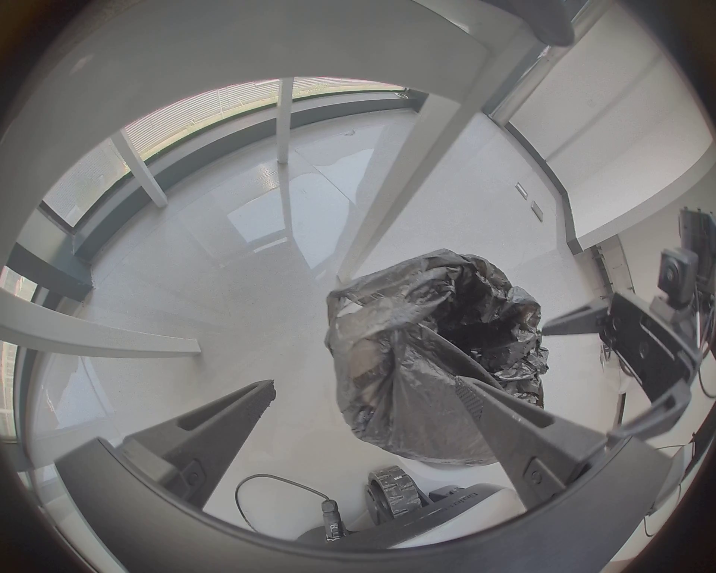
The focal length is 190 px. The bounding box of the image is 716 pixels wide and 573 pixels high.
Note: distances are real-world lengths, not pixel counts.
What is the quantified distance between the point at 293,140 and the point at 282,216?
0.30 metres

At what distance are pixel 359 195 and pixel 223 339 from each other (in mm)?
462

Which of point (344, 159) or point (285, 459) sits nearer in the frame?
point (285, 459)

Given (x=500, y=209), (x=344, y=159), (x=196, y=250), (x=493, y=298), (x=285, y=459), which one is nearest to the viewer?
(x=493, y=298)

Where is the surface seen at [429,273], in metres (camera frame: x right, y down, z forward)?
(0.061, -0.012, 0.159)

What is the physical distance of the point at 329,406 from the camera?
323 millimetres

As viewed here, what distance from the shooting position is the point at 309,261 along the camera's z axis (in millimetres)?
395

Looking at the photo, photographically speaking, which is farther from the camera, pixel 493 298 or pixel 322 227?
pixel 322 227

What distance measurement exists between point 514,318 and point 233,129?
71.3 centimetres

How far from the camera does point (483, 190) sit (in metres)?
0.72

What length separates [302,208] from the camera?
0.43 m

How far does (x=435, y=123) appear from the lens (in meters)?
0.10

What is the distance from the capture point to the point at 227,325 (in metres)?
0.31

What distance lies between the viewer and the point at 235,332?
314mm

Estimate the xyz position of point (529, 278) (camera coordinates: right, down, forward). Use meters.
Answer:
(0.706, -0.040, 0.636)

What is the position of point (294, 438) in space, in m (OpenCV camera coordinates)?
(-0.118, 0.276, 0.287)

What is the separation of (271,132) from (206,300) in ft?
1.68

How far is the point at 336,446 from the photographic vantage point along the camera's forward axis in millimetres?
303

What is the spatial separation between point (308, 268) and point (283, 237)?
0.294ft

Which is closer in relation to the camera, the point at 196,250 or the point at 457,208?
the point at 196,250

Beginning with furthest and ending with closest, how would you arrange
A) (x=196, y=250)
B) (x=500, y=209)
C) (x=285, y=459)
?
(x=500, y=209), (x=196, y=250), (x=285, y=459)

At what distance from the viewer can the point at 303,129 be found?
51.2cm

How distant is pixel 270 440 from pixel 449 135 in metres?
0.47
